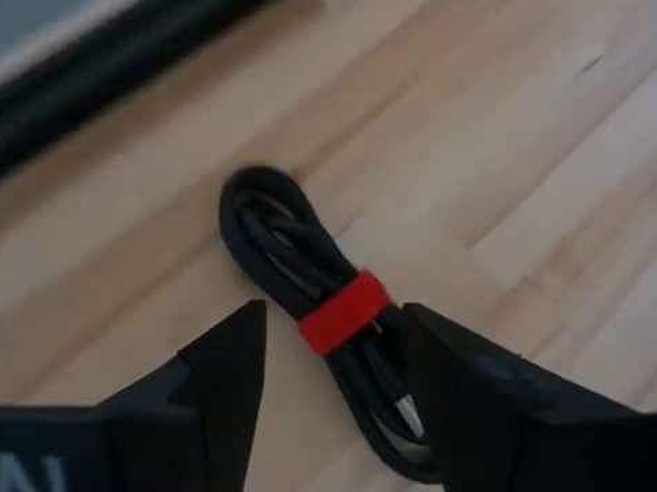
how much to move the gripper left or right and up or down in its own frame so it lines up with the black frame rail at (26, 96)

10.3cm left / 5.4cm up

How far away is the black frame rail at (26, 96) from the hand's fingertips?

Approx. 13.0cm

